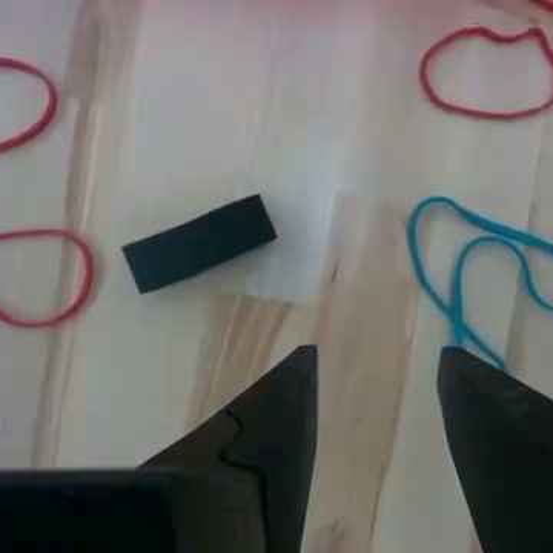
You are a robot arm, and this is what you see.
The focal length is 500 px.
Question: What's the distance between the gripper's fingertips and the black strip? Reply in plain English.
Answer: The fingertips are 10.3 cm from the black strip.

